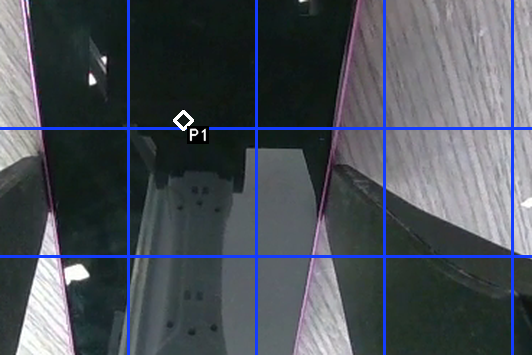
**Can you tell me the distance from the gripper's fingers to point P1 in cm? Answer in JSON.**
{"value_cm": 2.2}

